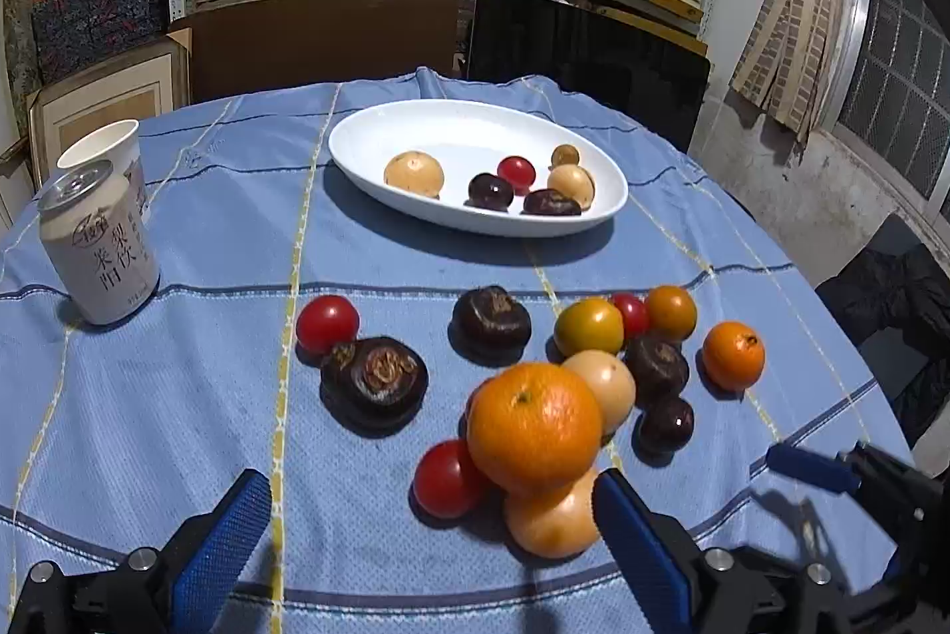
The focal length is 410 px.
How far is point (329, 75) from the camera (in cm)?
101.0
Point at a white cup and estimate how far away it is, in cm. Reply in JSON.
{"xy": [112, 141], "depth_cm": 20.8}
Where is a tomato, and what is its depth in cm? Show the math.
Location: (327, 321)
Edges: (297, 336), (354, 309)
Apparent size = √((354 − 297)² + (336 − 309)²) = 63 px
True size ≈ 3.1 cm
Distance from the camera = focal length × true size / apparent size = 410 × 3.1 / 63 = 20.2 cm
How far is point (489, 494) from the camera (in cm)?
16.8
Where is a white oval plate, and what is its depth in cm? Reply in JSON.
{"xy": [468, 135], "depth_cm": 38.4}
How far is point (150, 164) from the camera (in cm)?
33.3
